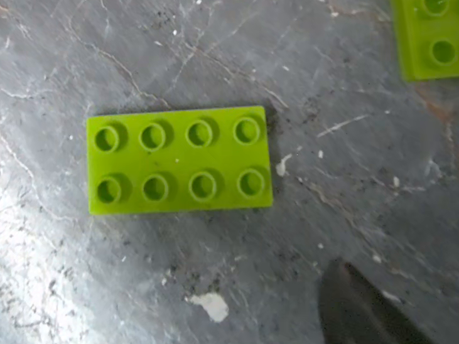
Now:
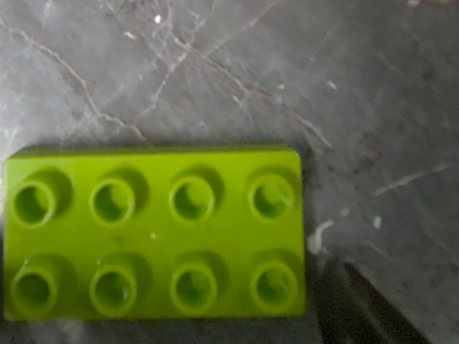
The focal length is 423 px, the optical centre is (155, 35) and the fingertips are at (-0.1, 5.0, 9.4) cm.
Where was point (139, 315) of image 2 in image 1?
[170, 207]
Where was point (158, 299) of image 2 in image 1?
[182, 195]
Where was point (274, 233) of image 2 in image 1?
[250, 153]
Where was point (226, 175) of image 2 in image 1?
[220, 121]
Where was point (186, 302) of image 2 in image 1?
[198, 196]
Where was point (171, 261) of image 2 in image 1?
[188, 173]
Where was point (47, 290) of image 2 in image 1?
[115, 192]
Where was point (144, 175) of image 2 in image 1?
[170, 123]
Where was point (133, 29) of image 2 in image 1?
[160, 39]
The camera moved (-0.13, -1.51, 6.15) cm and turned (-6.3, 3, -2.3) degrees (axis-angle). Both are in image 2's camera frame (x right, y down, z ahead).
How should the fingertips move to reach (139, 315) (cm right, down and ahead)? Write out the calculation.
In image 1: (170, 207)
Lens distortion: small
Without the rotation = (170, 207) rotated by (6.3, -3, 2.3) degrees = (142, 155)
Parallax in y = 155 − 315 = -160 px
Pixels from centre = 155 − 35 = 120 px
Depth = (focal length × move down − pixels from centre × move ahead) / parallax = (423 × (-1.51) − 120 × 6.15) / (-160) = (-638.73 − 738) / (-160) = -1376.73 / (-160) = 8.6 cm
Right of the camera ≈ -0.3 cm
Down from the camera ≈ 5.4 cm
From the fingertips = (right, down, depth) − fingertips = (-0.3, 5.4, 8.6) − (-0.1, 5.0, 9.4) = (-0.2, 0.4, -0.8) cm
Would the fingertips close on that exact spot? yes
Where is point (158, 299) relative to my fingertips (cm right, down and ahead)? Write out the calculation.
In image 1: (182, 195)
Lens distortion: small
Without the rotation = (182, 195) rotated by (6.3, -3, 2.3) degrees = (154, 144)
Parallax in y = 144 − 299 = -155 px
Pixels from centre = 144 − 35 = 109 px
Depth = (focal length × move down − pixels from centre × move ahead) / parallax = (423 × (-1.51) − 109 × 6.15) / (-155) = (-638.73 − 670.35) / (-155) = -1309.08 / (-155) = 8.4 cm
Right of the camera ≈ 0.1 cm
Down from the camera ≈ 4.9 cm
From the fingertips = (right, down, depth) − fingertips = (0.1, 4.9, 8.4) − (-0.1, 5.0, 9.4) = (0.2, -0.1, -1.0) cm
Would the fingertips close on that exact spot? yes
